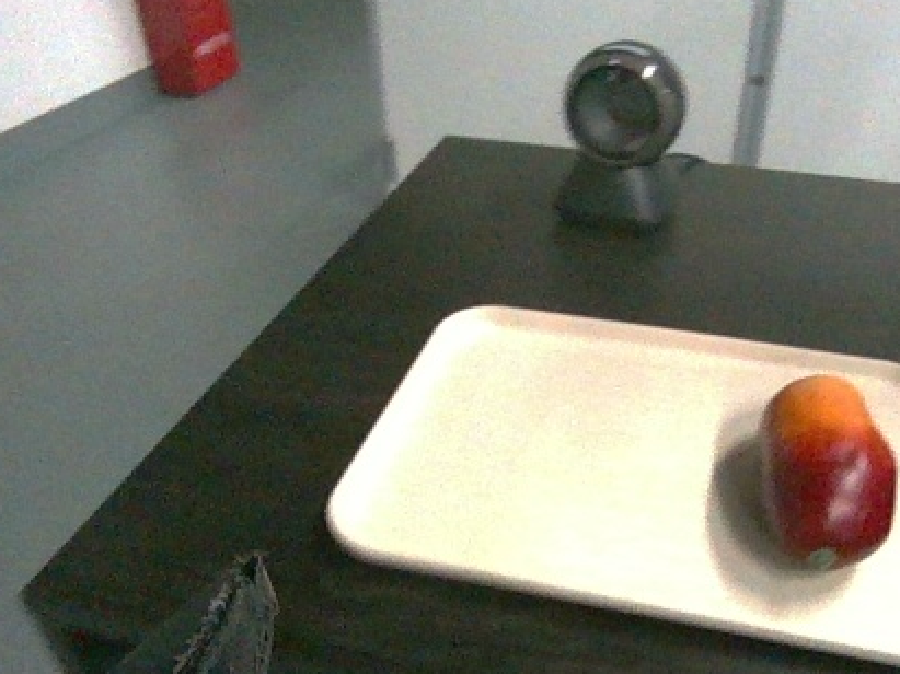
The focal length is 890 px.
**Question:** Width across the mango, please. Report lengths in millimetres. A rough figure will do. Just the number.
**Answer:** 59

